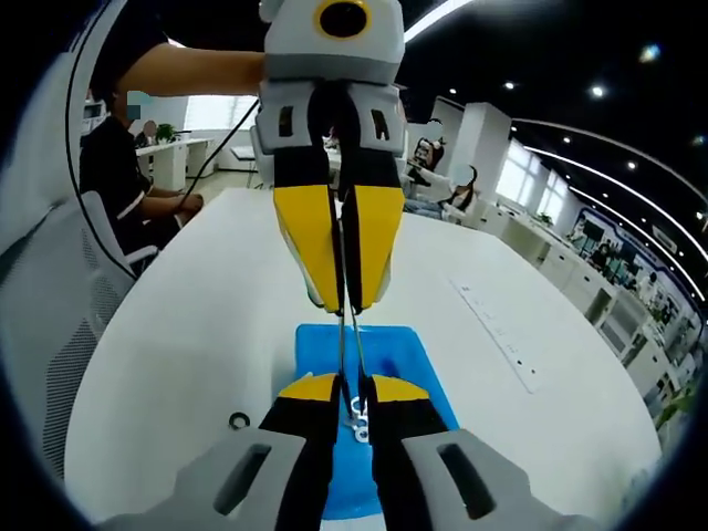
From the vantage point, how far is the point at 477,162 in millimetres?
3454

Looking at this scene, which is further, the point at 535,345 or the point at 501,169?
the point at 501,169

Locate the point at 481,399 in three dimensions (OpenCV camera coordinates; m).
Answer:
(0.154, 0.158, 0.225)

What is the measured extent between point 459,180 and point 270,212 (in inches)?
79.25

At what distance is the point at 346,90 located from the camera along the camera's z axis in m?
0.103

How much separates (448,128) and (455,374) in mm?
5061

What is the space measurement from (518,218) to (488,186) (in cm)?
153.4

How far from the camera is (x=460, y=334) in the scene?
326 millimetres

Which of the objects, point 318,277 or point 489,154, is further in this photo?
point 489,154

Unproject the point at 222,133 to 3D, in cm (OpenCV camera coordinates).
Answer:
(-249.1, -256.5, 328.1)

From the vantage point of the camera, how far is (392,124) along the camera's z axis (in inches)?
4.04

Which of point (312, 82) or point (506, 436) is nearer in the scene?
point (312, 82)

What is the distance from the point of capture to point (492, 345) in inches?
12.46

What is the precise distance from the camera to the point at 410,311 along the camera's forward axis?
1.147ft

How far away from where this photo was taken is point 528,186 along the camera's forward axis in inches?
168.42

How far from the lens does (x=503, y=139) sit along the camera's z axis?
127.81 inches

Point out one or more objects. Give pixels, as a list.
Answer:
- thin silver metal tweezers [342, 350]

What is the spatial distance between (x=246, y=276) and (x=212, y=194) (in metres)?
3.076
